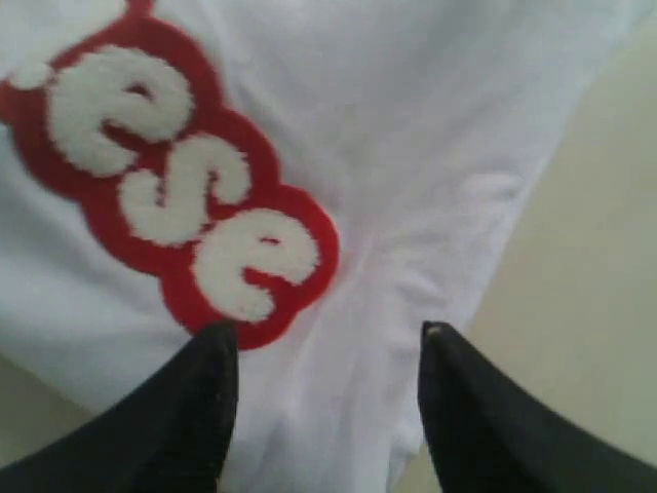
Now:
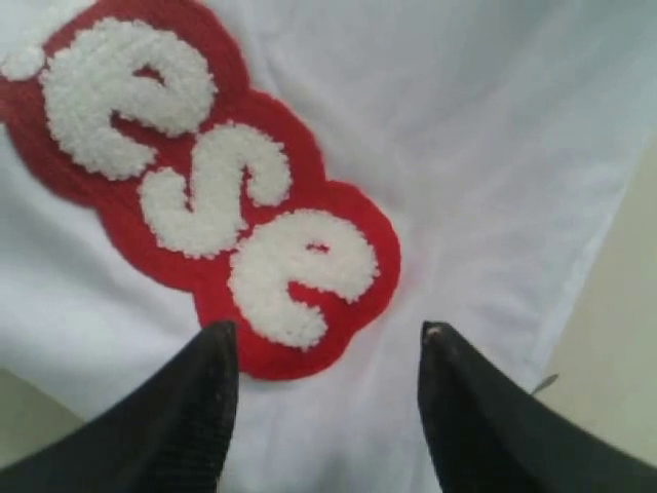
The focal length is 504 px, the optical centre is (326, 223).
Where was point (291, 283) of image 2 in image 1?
[245, 270]
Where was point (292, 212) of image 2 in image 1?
[249, 210]
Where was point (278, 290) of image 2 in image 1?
[234, 275]
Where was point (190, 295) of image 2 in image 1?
[157, 278]
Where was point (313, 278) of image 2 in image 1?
[264, 266]
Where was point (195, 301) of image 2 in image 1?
[161, 283]
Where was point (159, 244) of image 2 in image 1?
[132, 234]
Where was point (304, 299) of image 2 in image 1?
[255, 282]
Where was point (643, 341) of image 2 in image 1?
[543, 326]
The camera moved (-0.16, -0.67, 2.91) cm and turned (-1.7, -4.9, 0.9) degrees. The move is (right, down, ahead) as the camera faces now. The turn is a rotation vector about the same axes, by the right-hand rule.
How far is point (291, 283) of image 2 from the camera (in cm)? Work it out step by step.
Same point in image 1: (245, 270)
Lens distortion: small
Without the rotation = (245, 270) rotated by (1.7, 4.9, -0.9) degrees = (289, 255)
Disparity in y = 255 - 283 = -28 px
Pixels from centre = 255 - 223 = 32 px
Depth = (focal length * move down - pixels from centre * move ahead) / disparity = (504 * (-0.67) - 32 * 2.91) / (-28) = (-337.68 - 93.12) / (-28) = -430.8 / (-28) = 15.4 cm
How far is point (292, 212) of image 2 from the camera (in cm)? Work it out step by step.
Same point in image 1: (249, 210)
Lens distortion: small
Without the rotation = (249, 210) rotated by (1.7, 4.9, -0.9) degrees = (292, 196)
Disparity in y = 196 - 212 = -16 px
Pixels from centre = 196 - 223 = -27 px
Depth = (focal length * move down - pixels from centre * move ahead) / disparity = (504 * (-0.67) - (-27) * 2.91) / (-16) = (-337.68 - (-78.57)) / (-16) = -259.11 / (-16) = 16.2 cm
